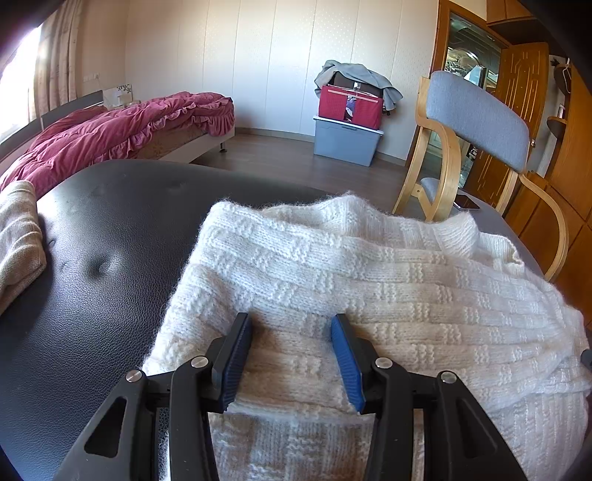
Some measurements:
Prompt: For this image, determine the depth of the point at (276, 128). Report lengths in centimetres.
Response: 204.4 centimetres.

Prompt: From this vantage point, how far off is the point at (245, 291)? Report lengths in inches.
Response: 4.9 inches.

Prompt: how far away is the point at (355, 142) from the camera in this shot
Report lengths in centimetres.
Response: 163.0 centimetres.

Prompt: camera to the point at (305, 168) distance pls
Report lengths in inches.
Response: 62.3 inches.

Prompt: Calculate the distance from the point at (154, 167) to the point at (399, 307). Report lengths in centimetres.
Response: 37.3 centimetres.

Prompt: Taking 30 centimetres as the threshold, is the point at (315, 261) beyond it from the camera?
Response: No.

